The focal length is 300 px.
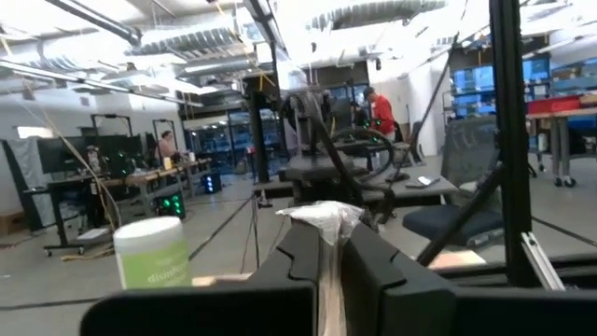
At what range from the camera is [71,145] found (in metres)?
3.791

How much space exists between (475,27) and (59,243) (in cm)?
699.5

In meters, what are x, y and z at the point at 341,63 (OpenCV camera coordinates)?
(0.744, -1.940, 5.482)

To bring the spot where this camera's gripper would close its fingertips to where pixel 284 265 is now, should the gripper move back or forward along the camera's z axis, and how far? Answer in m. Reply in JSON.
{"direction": "back", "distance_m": 0.042}

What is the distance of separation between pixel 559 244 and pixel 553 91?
134.85 inches

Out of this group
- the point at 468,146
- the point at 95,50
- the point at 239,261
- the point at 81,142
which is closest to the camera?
the point at 468,146

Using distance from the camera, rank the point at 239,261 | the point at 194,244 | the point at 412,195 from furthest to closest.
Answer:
the point at 194,244, the point at 239,261, the point at 412,195

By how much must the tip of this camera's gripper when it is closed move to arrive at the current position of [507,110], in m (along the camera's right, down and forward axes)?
(0.348, -0.123, 0.409)

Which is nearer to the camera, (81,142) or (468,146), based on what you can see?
(468,146)

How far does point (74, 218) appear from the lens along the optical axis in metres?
4.058

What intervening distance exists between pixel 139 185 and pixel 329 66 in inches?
147.37

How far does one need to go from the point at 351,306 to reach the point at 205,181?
6.106m

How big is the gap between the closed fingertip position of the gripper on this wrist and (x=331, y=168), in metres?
0.197

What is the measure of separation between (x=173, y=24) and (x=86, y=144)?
200.1cm

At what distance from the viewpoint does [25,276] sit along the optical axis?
316.2cm

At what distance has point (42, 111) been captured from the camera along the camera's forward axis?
467.9 centimetres

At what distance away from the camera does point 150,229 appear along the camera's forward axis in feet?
1.623

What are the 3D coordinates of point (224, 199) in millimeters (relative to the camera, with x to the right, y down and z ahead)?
(-1380, 512, 5452)

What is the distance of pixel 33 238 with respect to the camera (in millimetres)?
4595

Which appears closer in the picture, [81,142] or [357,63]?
[81,142]

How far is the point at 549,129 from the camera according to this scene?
4.026 meters

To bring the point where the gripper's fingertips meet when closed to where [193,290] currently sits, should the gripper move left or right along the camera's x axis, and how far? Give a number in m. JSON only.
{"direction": "left", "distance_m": 0.023}

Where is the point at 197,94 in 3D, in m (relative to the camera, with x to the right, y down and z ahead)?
(-2.013, -1.477, 5.859)

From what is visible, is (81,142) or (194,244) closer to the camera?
(194,244)

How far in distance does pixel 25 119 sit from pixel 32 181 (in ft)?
3.398

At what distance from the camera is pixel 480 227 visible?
5.363 feet

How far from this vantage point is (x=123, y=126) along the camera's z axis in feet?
16.637
